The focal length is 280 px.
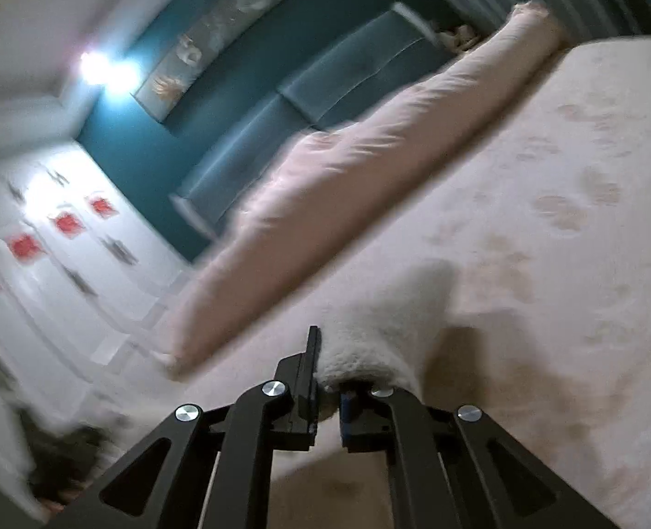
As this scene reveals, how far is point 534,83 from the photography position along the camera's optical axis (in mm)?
461

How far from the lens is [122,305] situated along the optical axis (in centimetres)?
132.8

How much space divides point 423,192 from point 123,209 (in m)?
2.082

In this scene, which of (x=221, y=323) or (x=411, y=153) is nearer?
(x=411, y=153)

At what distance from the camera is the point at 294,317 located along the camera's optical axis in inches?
21.68

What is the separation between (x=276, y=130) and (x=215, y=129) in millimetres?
441

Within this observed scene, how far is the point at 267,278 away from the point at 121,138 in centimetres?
195.5

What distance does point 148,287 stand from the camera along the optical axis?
1.562 metres

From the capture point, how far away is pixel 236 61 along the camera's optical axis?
1385 millimetres

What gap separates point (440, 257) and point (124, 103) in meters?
2.341

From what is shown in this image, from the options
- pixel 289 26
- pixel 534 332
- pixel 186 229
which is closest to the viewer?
pixel 534 332

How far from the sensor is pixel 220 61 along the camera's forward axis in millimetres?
1383

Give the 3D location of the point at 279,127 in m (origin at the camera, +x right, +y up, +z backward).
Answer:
(-0.265, 0.775, -1.470)

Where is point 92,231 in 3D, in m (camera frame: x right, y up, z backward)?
(-1.502, 0.204, -1.370)

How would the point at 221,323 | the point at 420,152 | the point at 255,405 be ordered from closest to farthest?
1. the point at 255,405
2. the point at 420,152
3. the point at 221,323

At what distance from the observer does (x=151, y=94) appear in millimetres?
1461

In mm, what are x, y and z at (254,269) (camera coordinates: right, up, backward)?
(-170, -13, -669)

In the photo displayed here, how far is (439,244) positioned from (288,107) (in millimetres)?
1425

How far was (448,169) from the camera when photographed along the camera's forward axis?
1.672 ft

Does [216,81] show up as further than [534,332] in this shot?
Yes

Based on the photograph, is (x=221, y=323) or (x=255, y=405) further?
(x=221, y=323)

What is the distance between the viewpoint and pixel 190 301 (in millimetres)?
764

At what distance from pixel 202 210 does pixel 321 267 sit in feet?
4.308
